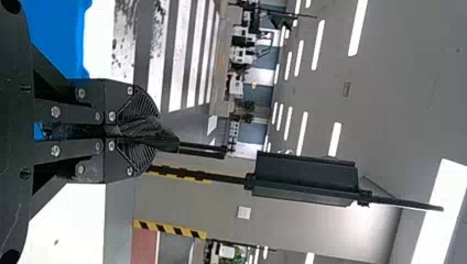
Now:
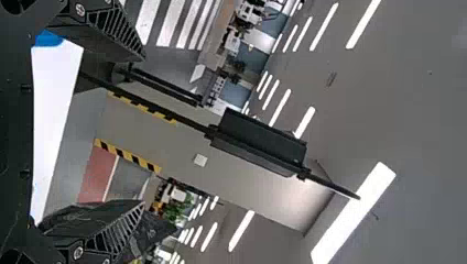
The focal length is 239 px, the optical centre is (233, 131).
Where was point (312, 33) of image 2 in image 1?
[308, 54]
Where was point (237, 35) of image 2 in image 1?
[238, 79]
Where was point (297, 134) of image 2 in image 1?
[332, 155]
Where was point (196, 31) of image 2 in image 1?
[201, 87]
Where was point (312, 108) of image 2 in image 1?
[337, 123]
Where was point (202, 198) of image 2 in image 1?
[251, 249]
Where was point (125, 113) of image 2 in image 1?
[156, 186]
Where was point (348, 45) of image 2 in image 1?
[350, 53]
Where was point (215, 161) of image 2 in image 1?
[260, 209]
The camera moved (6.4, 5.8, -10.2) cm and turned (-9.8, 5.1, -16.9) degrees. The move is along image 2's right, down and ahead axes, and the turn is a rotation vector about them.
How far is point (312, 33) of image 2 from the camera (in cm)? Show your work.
Same point in image 1: (308, 54)
Lens distortion: small
With the camera's turn undone = (308, 54) rotated by (9.8, -5.1, 16.9) degrees = (315, 33)
Parallax in x = 315 - 312 = 3 px, too small to triangulate
Depth: about 710.9 cm
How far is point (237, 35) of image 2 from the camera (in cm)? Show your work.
Same point in image 1: (238, 79)
Lens distortion: small
With the camera's turn undone = (238, 79) rotated by (9.8, -5.1, 16.9) degrees = (239, 36)
Parallax in x = 239 - 237 = 2 px, too small to triangulate
Depth: about 907.9 cm
